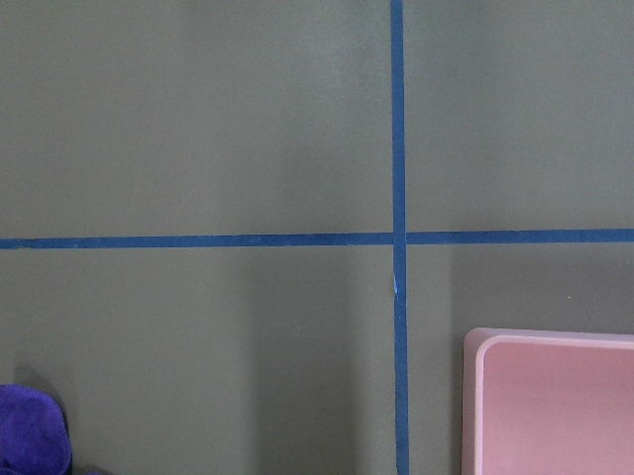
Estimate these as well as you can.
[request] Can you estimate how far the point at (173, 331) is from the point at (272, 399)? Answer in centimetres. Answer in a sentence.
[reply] The distance separating the point at (272, 399) and the point at (173, 331) is roughly 10.5 cm.
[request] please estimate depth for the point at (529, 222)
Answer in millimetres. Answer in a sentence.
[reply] In camera coordinates, the point at (529, 222) has a depth of 361 mm.
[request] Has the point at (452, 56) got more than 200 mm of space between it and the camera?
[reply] Yes
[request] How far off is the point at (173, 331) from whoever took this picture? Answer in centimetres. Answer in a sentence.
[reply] The z-distance from the camera to the point at (173, 331) is 40.1 cm.
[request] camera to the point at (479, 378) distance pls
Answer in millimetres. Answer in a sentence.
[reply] The distance between the lens and the point at (479, 378) is 263 mm.
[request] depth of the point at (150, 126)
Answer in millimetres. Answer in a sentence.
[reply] From the lens, the point at (150, 126) is about 414 mm away.
